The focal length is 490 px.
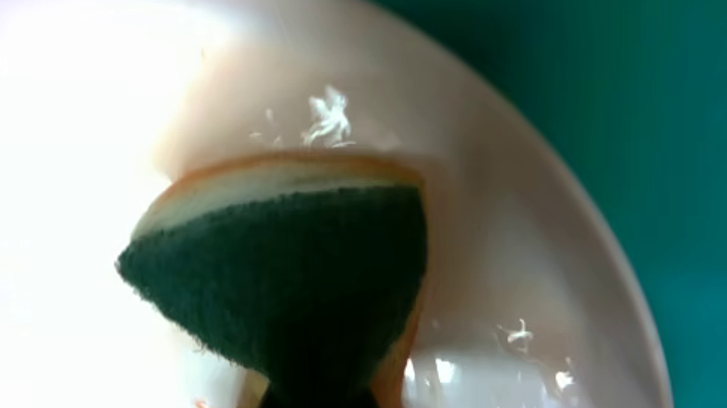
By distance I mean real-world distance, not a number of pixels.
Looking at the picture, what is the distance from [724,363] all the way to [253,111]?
0.329 feet

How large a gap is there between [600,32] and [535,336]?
57mm

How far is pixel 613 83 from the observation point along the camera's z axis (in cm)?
8.5

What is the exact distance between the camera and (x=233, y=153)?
9.7cm

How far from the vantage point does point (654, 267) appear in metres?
0.09

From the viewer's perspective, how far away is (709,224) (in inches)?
3.49

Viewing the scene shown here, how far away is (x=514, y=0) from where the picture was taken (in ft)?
0.27

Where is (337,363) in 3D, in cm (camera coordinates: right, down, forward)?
(-0.4, 2.6, 7.9)

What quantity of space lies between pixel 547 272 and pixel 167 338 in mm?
84

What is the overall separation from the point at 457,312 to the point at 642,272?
0.03 meters

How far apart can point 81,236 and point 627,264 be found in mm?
114

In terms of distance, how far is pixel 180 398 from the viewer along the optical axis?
114 mm

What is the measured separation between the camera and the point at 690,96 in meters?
0.08

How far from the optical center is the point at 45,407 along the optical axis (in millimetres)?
121

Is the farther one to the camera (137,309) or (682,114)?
(137,309)

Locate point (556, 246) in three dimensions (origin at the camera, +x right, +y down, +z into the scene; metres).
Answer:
(0.036, 0.008, 0.094)

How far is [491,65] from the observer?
8.7 cm

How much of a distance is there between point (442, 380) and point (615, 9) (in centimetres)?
7.6

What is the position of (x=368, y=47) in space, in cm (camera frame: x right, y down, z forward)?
(0.1, -2.8, 8.9)
